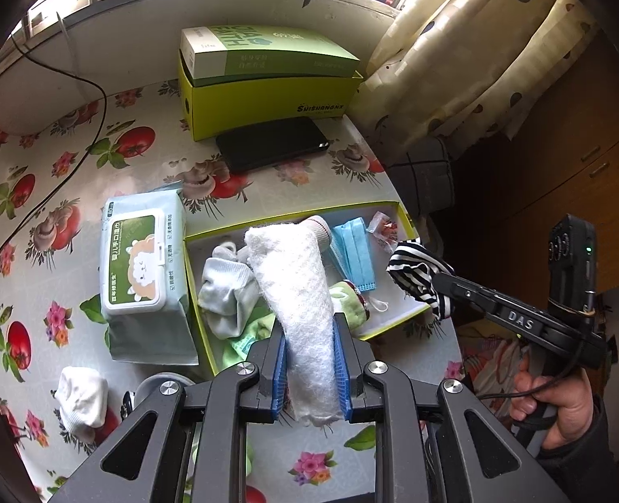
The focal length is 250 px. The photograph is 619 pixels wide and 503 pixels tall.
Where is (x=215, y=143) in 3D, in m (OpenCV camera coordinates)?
(-0.136, -0.159, 0.321)

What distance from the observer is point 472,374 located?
67.2 cm

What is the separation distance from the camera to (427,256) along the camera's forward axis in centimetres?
22.3

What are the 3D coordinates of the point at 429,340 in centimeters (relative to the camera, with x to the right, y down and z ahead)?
(17.4, 12.7, 31.3)

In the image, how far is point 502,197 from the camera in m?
0.69

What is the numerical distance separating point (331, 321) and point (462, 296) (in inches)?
5.62

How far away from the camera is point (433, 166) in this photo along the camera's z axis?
661 mm

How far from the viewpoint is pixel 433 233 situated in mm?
832

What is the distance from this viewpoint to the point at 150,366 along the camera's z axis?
0.20 meters

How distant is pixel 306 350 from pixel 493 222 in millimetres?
961

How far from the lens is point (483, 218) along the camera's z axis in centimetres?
77.8

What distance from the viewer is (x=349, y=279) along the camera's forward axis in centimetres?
28.1

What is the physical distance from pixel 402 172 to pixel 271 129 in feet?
1.39

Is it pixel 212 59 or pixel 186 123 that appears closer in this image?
pixel 212 59

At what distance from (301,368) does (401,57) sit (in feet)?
1.62

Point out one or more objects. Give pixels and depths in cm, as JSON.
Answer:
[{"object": "rolled white towel", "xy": [297, 285], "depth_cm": 10.6}]

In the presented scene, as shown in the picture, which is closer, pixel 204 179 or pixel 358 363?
pixel 358 363

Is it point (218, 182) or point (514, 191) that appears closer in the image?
point (218, 182)
